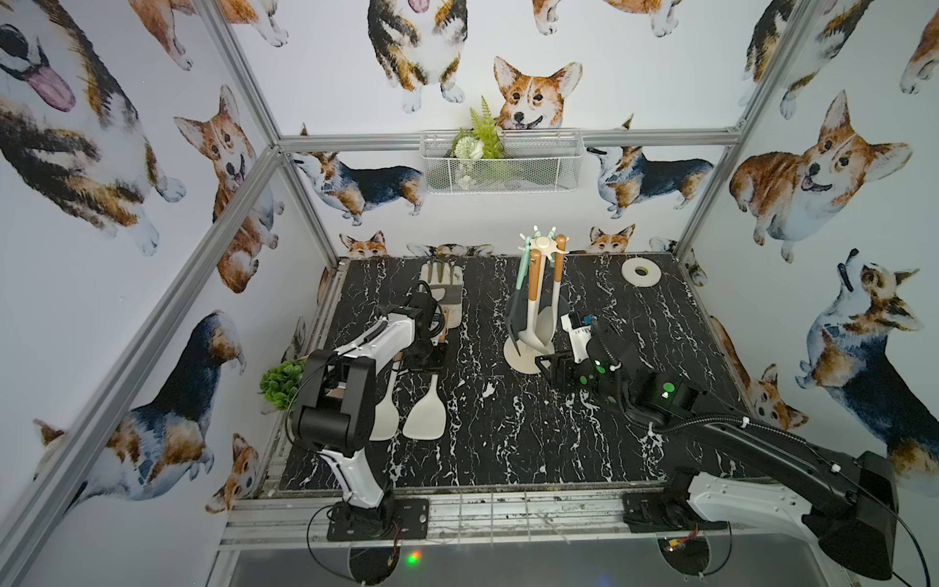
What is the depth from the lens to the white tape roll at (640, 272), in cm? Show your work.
Actual span ≈ 12.5 cm
Edges: (621, 272), (660, 272)
Span in pixels = 660 − 621 = 39 px
Focal length ≈ 370 px
Depth = focal length × actual span / span in pixels = 370 × 12.5 / 39 = 118.6 cm
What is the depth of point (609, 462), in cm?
82.7
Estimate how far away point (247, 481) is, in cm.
82.9
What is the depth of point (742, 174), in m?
0.97
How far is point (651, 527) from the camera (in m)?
0.73
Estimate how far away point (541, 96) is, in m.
0.89
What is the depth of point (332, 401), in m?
0.49
